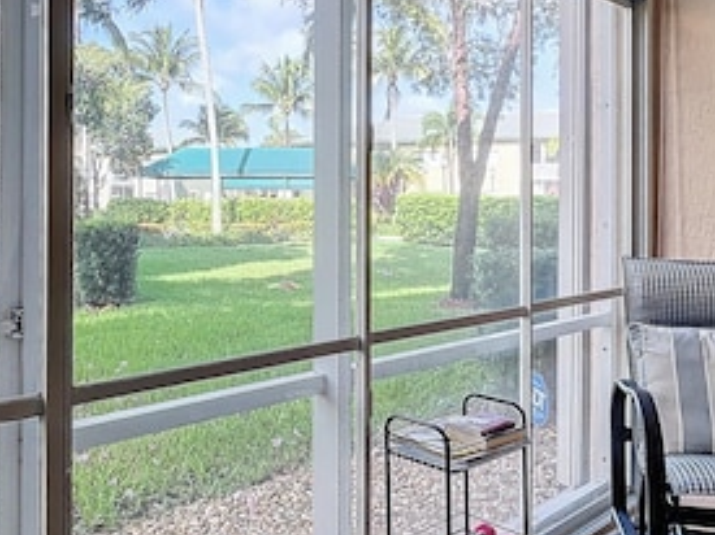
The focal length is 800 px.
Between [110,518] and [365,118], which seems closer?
[110,518]

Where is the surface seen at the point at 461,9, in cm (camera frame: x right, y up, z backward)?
(33, 85, -259)

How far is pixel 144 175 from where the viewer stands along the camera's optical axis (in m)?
1.70

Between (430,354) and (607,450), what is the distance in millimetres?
1361

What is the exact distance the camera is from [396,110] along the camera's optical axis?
235 cm

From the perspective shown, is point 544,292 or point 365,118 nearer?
point 365,118

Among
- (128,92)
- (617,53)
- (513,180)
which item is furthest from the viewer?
(617,53)

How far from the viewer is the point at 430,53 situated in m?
2.49

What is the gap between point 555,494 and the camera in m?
3.26

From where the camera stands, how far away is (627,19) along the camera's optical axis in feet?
11.2

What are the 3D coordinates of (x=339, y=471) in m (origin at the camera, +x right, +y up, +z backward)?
(-0.06, -0.54, -2.21)

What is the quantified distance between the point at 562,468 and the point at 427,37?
183 centimetres

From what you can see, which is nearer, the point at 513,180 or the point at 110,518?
the point at 110,518

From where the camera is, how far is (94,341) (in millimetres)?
1588

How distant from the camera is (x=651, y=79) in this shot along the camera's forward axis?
3.42 meters

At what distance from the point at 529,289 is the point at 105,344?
1702 millimetres

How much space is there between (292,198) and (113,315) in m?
0.60

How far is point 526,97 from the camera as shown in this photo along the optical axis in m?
2.89

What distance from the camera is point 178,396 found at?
1.81m

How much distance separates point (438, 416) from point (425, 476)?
0.59 ft

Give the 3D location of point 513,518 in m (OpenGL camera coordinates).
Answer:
(0.53, -0.87, -2.98)

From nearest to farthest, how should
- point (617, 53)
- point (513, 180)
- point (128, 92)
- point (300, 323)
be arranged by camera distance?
point (128, 92) < point (300, 323) < point (513, 180) < point (617, 53)

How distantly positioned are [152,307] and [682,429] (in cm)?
192
